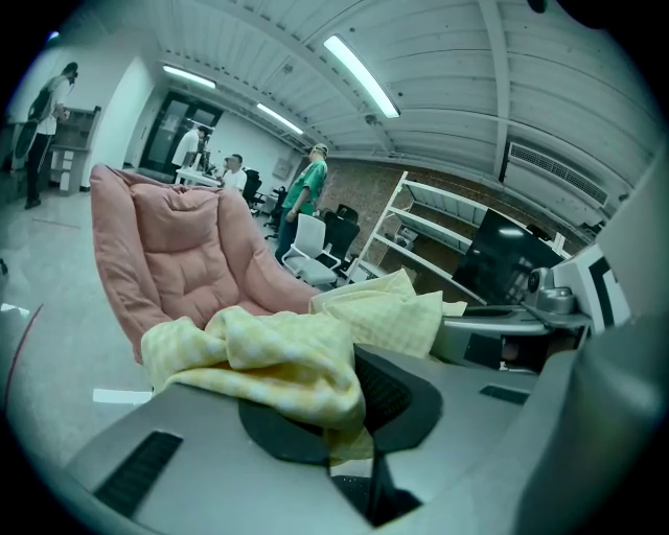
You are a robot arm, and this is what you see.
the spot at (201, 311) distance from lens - 0.428 meters
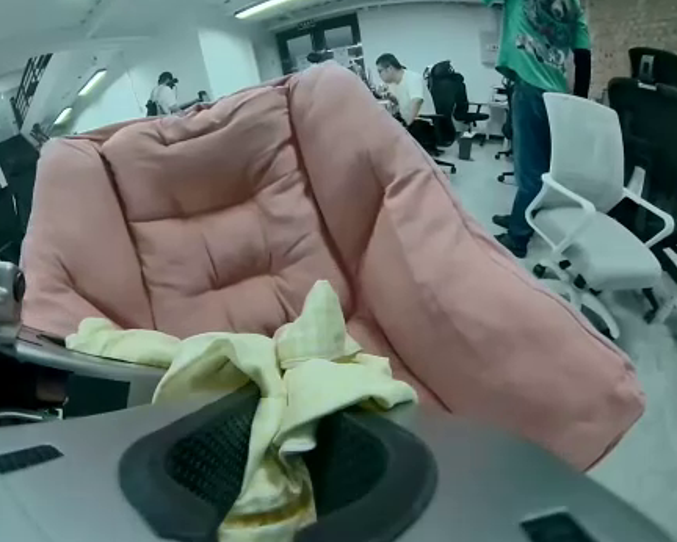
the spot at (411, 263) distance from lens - 0.300 meters
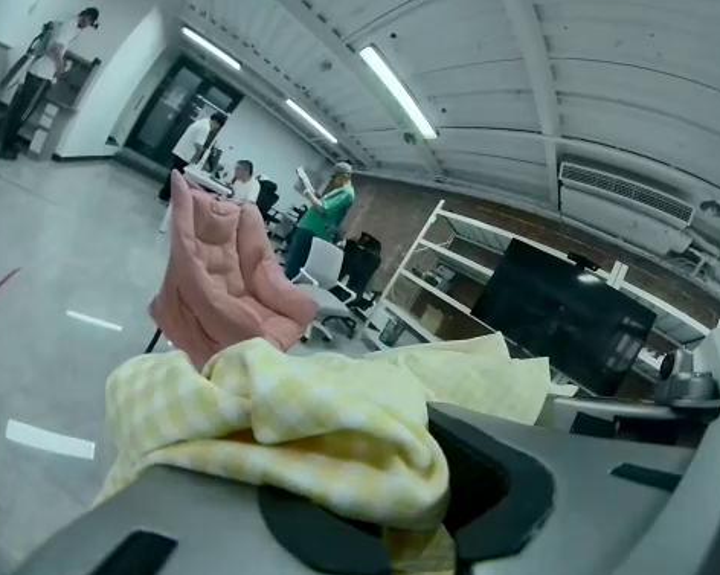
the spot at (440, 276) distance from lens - 2.623 meters
